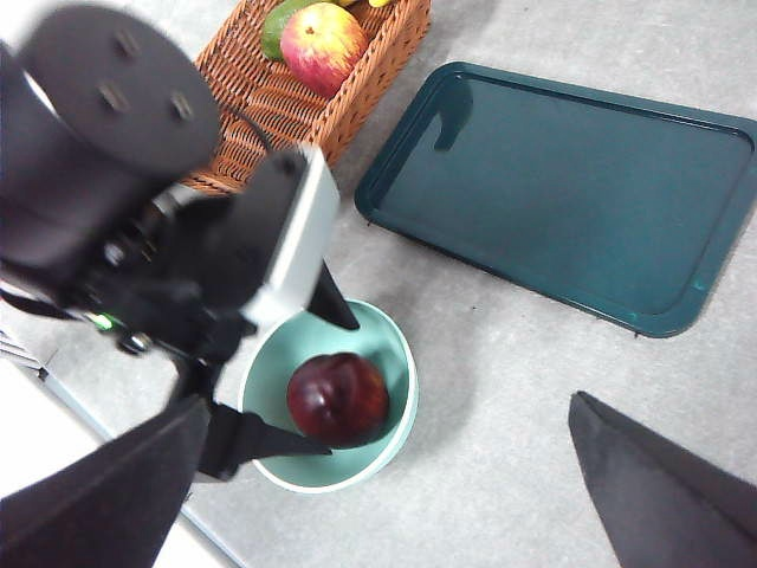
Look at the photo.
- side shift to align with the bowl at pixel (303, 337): Left 2.3 inches.
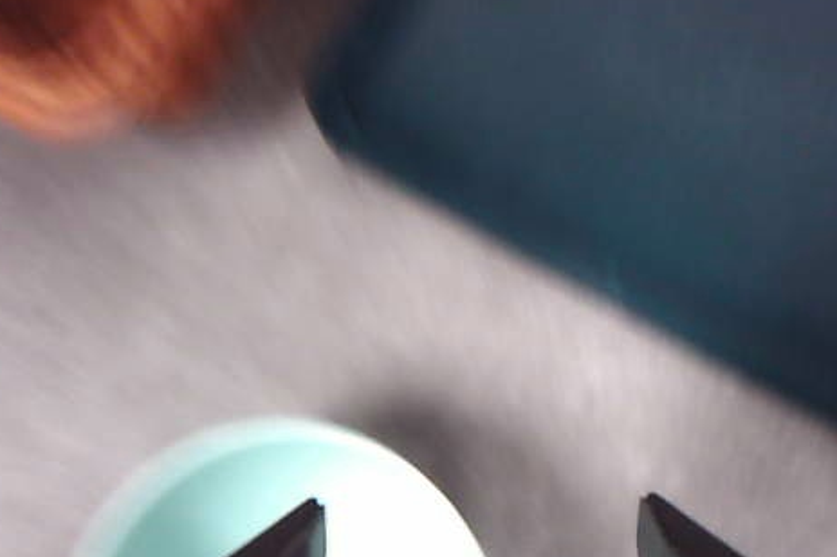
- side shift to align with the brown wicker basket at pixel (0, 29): Left 7.1 inches.
